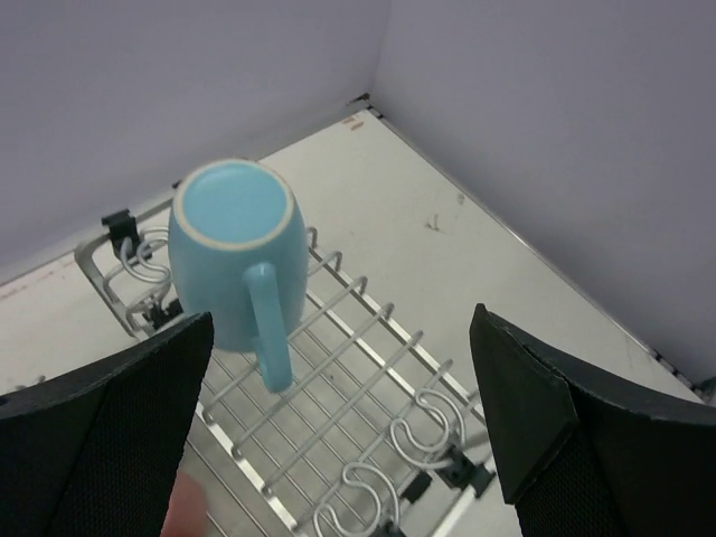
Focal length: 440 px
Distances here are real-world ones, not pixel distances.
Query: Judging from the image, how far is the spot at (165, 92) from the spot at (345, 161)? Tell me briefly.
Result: roughly 0.289 metres
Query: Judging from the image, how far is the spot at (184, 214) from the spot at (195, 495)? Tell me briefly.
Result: roughly 0.267 metres
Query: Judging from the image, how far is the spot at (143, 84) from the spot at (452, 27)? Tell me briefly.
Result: roughly 0.445 metres
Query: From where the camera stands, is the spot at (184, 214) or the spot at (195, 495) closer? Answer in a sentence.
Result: The spot at (184, 214) is the nearer one.
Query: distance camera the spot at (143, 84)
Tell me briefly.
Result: Roughly 0.506 metres from the viewpoint.
